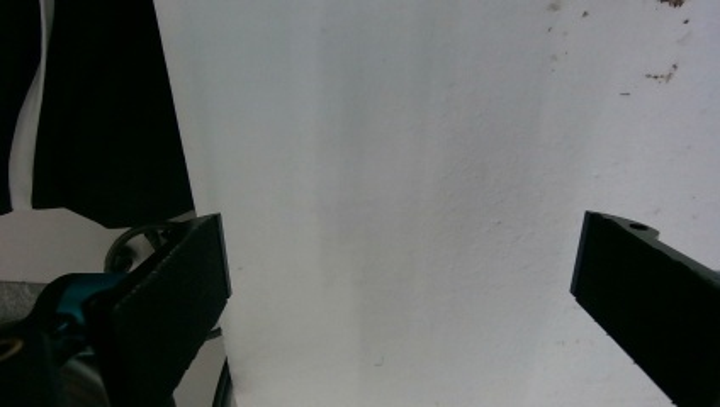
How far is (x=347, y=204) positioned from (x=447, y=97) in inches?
2.95

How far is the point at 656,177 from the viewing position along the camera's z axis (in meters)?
0.195

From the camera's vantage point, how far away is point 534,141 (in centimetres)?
18.9

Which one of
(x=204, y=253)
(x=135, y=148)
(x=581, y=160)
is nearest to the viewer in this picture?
(x=204, y=253)

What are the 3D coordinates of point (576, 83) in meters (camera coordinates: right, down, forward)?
(0.106, -0.058, 0.179)

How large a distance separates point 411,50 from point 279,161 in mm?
86

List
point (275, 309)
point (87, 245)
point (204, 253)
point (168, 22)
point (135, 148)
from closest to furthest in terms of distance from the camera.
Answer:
point (204, 253)
point (168, 22)
point (275, 309)
point (135, 148)
point (87, 245)

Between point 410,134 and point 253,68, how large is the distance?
0.083 meters

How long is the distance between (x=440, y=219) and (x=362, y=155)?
0.184 feet

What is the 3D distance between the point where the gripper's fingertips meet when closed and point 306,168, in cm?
9.3

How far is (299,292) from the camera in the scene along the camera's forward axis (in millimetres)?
220

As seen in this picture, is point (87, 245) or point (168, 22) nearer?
point (168, 22)

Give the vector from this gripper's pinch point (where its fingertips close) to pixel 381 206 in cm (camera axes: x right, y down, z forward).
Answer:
(0.3, -0.5, 8.8)

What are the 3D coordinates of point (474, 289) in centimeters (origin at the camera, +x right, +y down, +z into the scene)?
(6.8, 5.1, 21.8)

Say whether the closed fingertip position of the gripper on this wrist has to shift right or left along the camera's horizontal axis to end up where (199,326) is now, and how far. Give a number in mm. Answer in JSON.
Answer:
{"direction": "left", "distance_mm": 45}

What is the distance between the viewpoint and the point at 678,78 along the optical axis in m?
0.178

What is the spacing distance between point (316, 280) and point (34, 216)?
1020 millimetres

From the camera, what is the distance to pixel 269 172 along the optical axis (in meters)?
0.195

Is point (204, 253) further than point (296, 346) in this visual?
No

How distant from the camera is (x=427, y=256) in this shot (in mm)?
211

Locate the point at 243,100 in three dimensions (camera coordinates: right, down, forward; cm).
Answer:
(-5.7, -5.1, 18.3)

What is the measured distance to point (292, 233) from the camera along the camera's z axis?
0.207 metres

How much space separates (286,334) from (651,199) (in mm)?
224

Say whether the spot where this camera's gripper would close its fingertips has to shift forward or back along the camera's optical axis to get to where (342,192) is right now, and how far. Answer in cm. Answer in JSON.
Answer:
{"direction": "forward", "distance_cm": 8.6}

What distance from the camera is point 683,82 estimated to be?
0.179 metres

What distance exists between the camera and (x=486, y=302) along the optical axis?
222mm

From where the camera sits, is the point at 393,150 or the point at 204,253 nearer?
the point at 204,253
